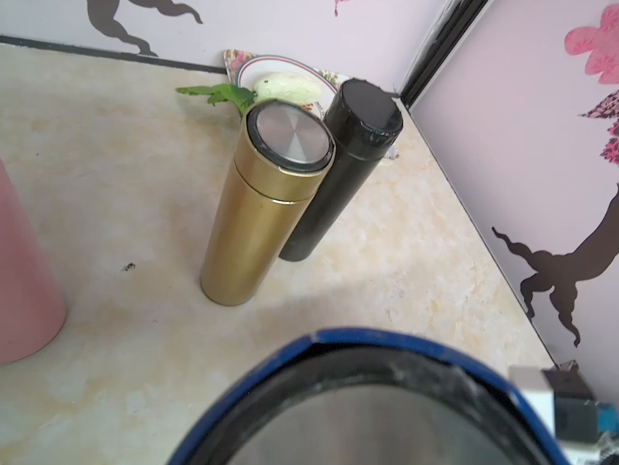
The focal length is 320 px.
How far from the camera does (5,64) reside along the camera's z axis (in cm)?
41.2

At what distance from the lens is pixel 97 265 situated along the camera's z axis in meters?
0.35

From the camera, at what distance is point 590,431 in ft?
0.56

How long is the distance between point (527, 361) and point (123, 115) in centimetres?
68.6

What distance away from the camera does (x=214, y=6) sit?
502 millimetres

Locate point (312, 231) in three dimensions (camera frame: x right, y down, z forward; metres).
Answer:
(0.006, -0.002, 0.365)

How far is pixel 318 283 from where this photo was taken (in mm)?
425

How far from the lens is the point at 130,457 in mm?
290

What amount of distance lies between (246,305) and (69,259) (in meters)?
0.17

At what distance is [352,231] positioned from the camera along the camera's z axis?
1.599 feet

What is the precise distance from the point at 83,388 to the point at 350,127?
0.967 ft

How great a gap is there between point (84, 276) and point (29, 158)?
5.27 inches

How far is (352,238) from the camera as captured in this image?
48.2 centimetres

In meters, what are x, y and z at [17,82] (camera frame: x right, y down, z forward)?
(-0.319, -0.158, 0.408)

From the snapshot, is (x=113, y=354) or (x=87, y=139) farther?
(x=87, y=139)

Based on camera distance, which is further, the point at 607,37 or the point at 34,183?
the point at 607,37

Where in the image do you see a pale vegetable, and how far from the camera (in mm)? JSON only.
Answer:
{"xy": [288, 87], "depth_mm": 508}

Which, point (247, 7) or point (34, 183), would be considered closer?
point (34, 183)
